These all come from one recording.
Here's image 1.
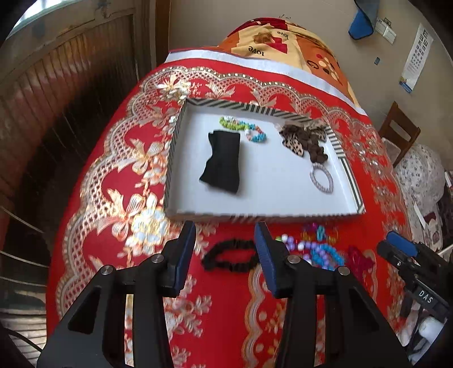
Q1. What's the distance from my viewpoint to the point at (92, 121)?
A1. 0.353 m

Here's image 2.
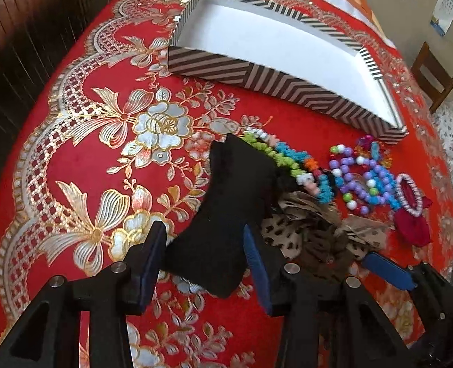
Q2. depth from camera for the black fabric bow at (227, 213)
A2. 0.131 m

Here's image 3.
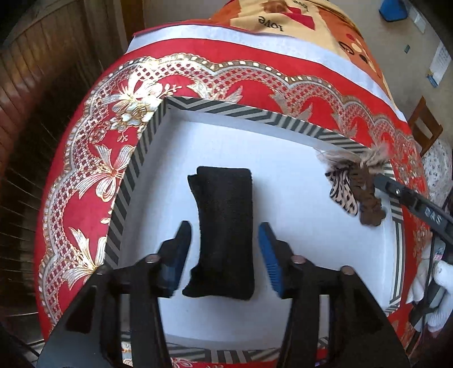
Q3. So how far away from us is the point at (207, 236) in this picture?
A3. 0.127 m

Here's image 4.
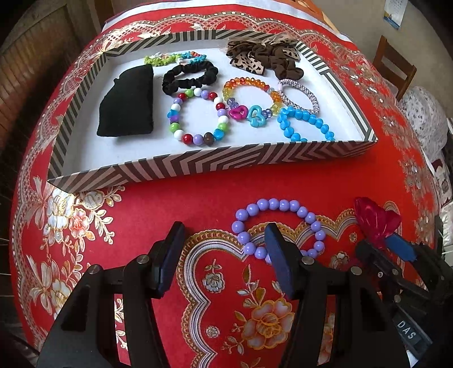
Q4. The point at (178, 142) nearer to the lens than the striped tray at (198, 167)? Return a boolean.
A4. false

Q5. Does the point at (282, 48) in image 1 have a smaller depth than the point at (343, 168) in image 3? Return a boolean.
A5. false

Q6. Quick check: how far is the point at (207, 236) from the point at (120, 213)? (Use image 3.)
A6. 0.069 m

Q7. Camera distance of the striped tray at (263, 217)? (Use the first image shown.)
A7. 0.200 m

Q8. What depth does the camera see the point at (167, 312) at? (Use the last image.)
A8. 0.102 m

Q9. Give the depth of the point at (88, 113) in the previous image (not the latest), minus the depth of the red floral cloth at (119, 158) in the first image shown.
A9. -0.071 m

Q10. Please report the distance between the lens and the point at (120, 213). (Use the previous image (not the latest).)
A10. 0.116 m

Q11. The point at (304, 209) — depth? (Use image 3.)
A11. 0.164 m

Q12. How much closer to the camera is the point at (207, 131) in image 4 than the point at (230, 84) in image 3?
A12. 0.047 m

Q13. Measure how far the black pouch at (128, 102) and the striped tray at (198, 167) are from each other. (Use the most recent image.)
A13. 0.090 m

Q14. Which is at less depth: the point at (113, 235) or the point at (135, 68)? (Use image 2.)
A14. the point at (113, 235)

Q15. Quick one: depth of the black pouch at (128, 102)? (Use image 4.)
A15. 0.125 m

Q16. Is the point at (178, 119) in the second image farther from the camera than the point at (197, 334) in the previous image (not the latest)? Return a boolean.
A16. true

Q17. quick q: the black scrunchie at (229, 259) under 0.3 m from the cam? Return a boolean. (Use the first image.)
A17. true

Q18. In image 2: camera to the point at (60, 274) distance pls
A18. 0.113 m

